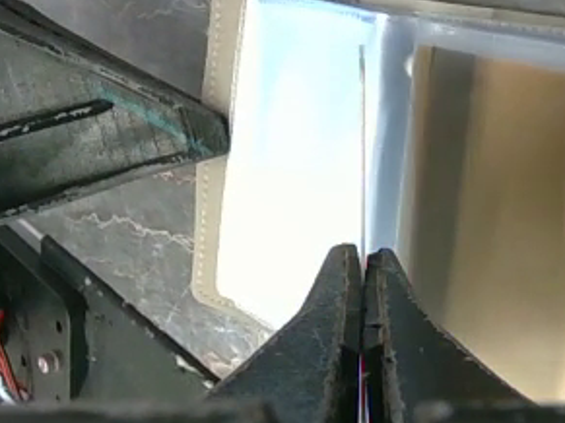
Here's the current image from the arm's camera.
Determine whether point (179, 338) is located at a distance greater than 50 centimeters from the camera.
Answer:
No
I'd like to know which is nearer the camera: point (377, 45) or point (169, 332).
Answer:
Point (377, 45)
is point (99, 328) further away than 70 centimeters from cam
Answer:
No
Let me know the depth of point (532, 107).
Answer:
14.6 centimeters
